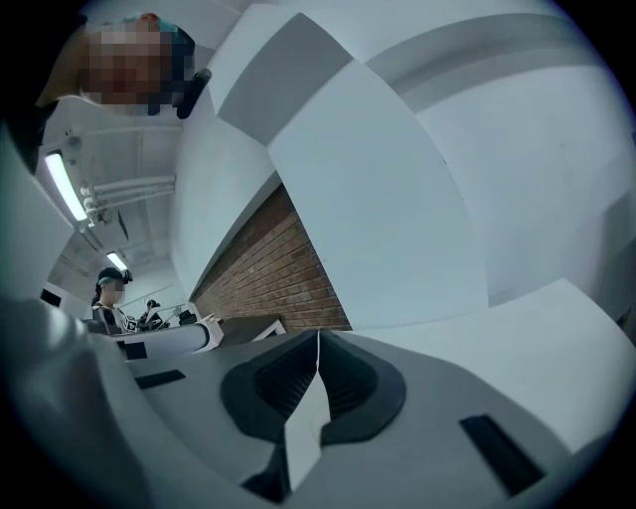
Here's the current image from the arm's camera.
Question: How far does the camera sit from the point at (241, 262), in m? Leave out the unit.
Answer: 1.122

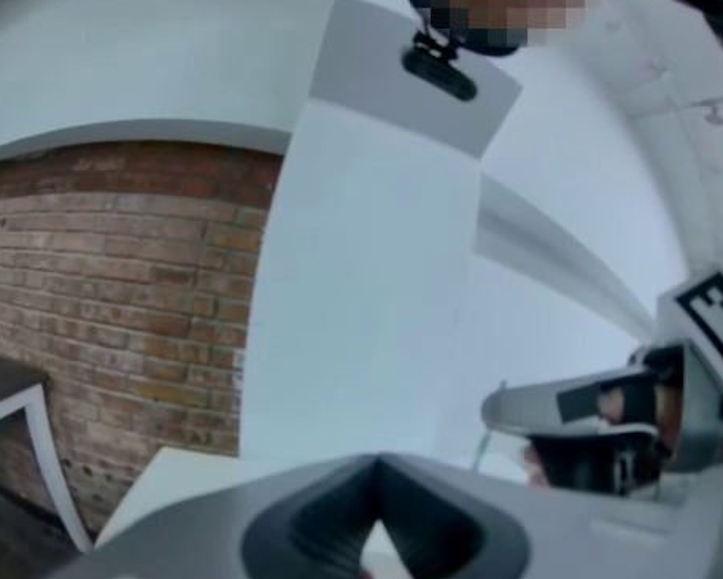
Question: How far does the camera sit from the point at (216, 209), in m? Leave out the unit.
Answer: 0.549

